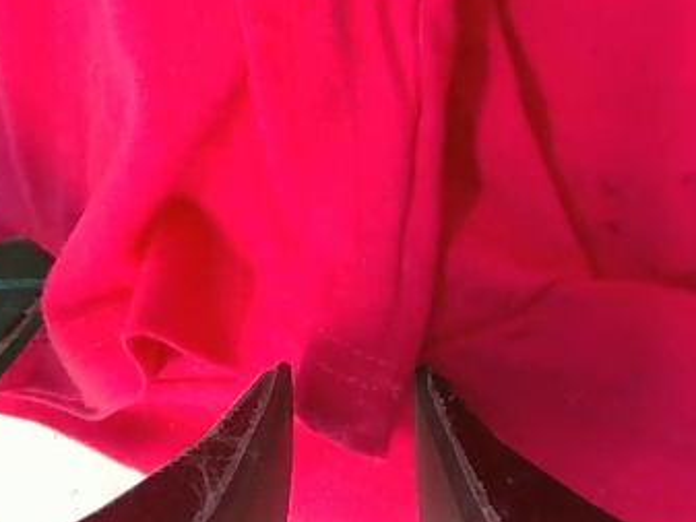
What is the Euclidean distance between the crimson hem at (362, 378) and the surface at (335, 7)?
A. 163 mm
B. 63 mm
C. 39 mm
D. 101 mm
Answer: B.
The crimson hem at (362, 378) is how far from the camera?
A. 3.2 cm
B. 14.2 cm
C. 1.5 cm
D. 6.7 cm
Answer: B.
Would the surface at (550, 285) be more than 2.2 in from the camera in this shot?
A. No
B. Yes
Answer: B.
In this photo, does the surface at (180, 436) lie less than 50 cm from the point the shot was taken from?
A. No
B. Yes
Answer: B.
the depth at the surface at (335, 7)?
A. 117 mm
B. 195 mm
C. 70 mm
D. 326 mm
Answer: A.
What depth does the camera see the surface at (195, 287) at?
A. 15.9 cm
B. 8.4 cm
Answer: A.
